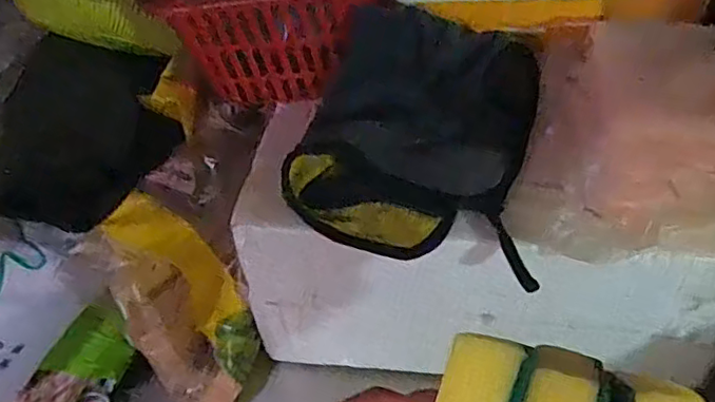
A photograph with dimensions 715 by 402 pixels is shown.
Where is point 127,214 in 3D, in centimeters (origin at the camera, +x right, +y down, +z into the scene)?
(-16.8, 1.1, 47.4)

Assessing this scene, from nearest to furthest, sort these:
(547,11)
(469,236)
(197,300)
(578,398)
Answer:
(578,398) < (469,236) < (547,11) < (197,300)

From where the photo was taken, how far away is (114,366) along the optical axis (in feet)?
1.681

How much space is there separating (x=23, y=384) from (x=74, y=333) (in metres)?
0.056

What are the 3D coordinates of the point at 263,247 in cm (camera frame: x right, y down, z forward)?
(-6.4, 3.2, 43.5)

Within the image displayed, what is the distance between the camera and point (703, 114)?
347mm

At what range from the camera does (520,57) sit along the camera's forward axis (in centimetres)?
42.9

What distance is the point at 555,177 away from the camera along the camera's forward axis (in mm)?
387

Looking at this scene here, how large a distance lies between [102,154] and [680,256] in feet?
1.511

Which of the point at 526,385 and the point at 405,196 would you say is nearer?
the point at 526,385

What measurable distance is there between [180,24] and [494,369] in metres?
0.355

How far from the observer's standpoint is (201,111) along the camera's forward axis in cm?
55.9

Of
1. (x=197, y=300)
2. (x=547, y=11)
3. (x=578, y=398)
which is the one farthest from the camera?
(x=197, y=300)

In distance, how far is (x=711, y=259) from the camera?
37.0cm

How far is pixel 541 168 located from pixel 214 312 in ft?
0.867

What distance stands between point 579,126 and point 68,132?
1.393 feet

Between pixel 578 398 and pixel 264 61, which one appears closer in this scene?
pixel 578 398

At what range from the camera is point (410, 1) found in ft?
1.432

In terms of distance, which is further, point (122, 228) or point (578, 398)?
point (122, 228)

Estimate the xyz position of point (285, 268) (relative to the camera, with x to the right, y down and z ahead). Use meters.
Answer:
(-0.050, 0.048, 0.446)

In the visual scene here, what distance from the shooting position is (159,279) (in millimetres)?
453

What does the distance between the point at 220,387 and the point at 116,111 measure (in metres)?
0.259

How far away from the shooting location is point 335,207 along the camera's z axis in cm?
41.9
